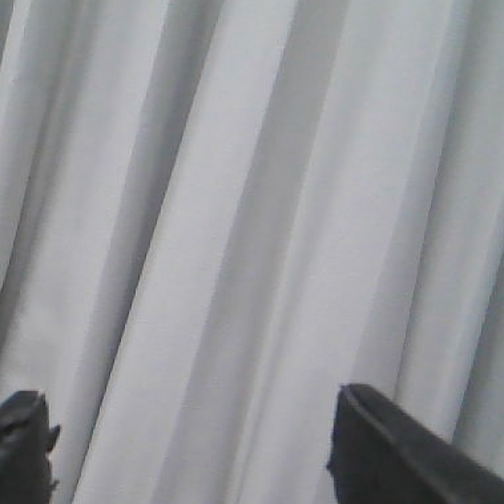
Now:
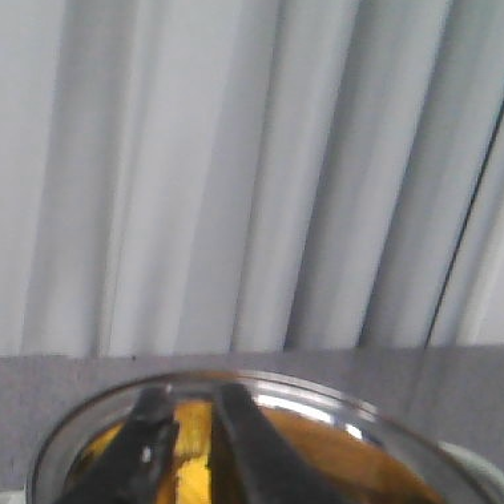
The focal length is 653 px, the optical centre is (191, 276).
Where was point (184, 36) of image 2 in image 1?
[333, 287]
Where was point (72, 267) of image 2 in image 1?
[196, 489]
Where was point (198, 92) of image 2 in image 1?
[341, 338]
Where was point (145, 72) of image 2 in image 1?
[292, 313]
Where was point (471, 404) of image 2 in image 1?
out of view
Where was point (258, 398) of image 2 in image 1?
out of view
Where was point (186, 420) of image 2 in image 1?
out of view
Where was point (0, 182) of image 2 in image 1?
[146, 397]
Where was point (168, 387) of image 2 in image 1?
out of view
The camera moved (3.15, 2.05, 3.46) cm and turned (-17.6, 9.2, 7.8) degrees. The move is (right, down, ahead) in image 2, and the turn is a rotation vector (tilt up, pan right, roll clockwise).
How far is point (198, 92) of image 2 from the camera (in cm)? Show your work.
In image 1: (341, 338)
Lens distortion: small
With the camera's turn undone = (341, 338) rotated by (17.6, -9.2, -7.8) degrees = (228, 122)
Parallax in x = 228 - 198 = 30 px
Pixels from centre = 228 - 191 = 37 px
Depth = (focal length × move right - pixels from centre × move ahead) / parallax = (653 × 3.15 - 37 × 3.46) / 30 = (2056.95 - 128.02) / 30 = 1928.93 / 30 = 64.3 cm
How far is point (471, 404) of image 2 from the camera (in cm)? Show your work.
In image 1: out of view, so can't triangulate
Estimated depth ≈ 75.0 cm
